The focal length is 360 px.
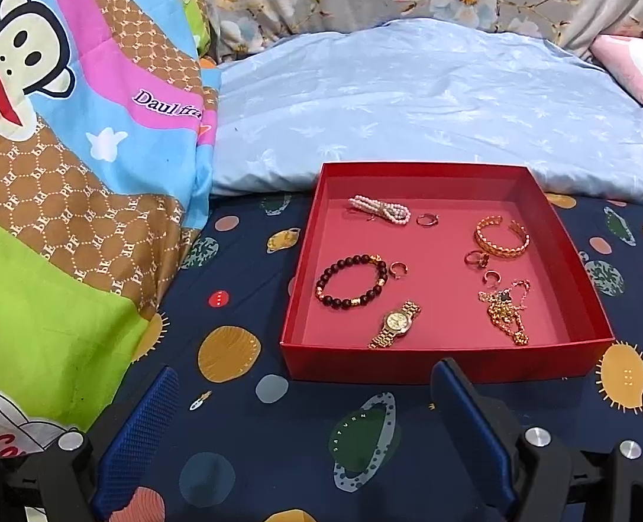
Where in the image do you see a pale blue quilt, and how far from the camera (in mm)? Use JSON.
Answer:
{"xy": [420, 110], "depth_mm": 522}

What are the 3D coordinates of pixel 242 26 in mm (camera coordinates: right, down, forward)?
(-240, -741, 958)

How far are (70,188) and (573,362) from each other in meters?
0.47

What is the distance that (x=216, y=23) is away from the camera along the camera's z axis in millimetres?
853

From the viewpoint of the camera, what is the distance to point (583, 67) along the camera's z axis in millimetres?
798

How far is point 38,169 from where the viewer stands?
0.28m

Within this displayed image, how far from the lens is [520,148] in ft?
1.38

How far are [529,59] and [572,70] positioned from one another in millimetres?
151

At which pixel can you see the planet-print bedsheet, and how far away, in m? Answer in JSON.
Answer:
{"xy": [302, 471], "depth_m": 0.207}

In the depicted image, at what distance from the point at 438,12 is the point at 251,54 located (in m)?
0.61

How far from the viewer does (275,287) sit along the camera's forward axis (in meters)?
0.33

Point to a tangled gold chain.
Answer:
(506, 311)

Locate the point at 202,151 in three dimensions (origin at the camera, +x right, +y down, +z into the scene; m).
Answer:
(-0.155, -0.145, 0.443)

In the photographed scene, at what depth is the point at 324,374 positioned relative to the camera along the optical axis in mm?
246

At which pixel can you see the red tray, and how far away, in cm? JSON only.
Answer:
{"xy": [396, 364], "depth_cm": 22.6}

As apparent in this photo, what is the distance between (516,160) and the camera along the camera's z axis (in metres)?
0.40

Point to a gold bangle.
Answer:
(501, 237)

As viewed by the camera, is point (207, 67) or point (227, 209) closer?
point (227, 209)

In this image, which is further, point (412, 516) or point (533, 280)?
point (533, 280)

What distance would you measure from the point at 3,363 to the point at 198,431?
152 millimetres

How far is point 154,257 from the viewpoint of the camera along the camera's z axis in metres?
0.35

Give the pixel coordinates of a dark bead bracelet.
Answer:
(352, 282)

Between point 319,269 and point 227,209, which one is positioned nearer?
point 319,269
